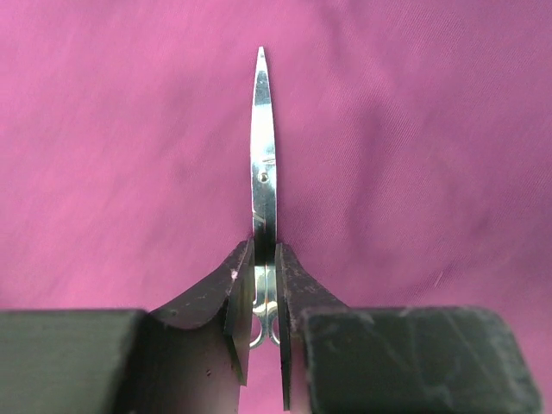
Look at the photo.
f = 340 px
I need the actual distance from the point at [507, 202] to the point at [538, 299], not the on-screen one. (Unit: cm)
5.3 centimetres
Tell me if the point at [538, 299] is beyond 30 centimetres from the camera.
no
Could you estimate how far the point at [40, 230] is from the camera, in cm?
15.4 centimetres
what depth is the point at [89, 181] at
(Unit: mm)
145 millimetres
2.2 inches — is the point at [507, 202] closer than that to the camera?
no
